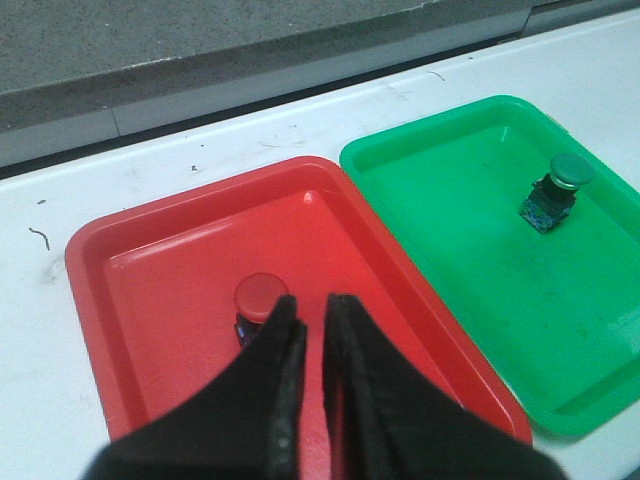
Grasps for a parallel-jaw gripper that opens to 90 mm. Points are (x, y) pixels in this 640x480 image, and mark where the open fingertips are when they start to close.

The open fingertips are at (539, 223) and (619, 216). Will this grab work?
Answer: No

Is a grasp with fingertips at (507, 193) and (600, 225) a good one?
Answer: No

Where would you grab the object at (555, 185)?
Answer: [[520, 193], [595, 184]]

